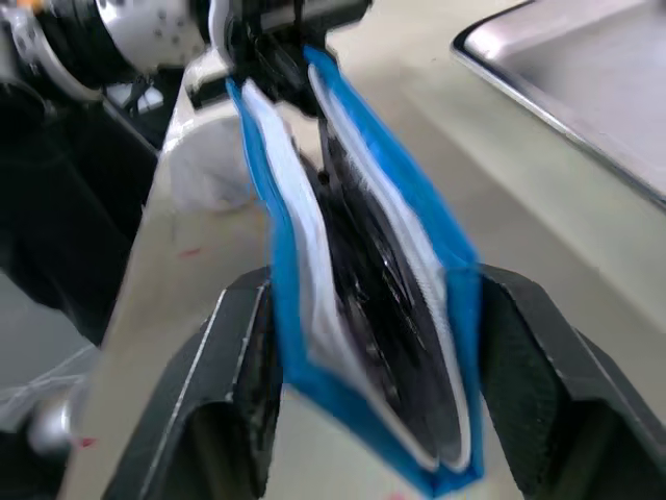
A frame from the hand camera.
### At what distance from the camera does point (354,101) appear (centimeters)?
around 13.2cm

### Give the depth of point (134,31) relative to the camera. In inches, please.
around 10.2in

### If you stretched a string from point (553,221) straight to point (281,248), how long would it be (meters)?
around 0.141m

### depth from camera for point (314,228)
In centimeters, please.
around 8.6cm

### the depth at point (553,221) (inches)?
around 6.9in

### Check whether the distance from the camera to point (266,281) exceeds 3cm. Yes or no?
yes

